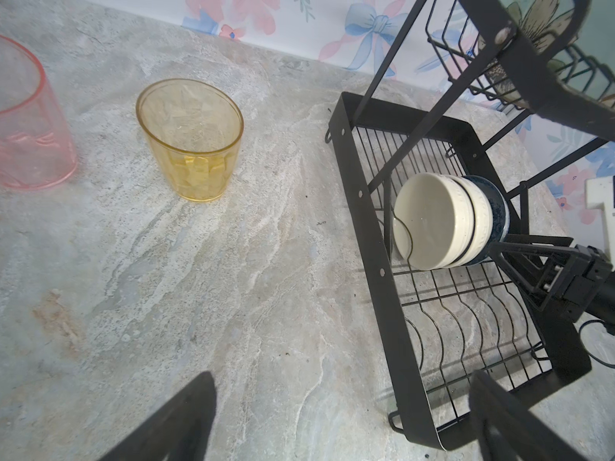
[request] To drag the amber tumbler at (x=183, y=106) toward the middle of the image, which side of it do you hold, left or right?
A) left B) right
[reply] B
[request] If the dish rack at (x=457, y=322) is the target, which direction of camera turn would correct the aim, right or left?
A) right B) left
[reply] A
[request] Turned upside down, would this picture show the amber tumbler on the gripper's left?
A) yes B) no
[reply] B
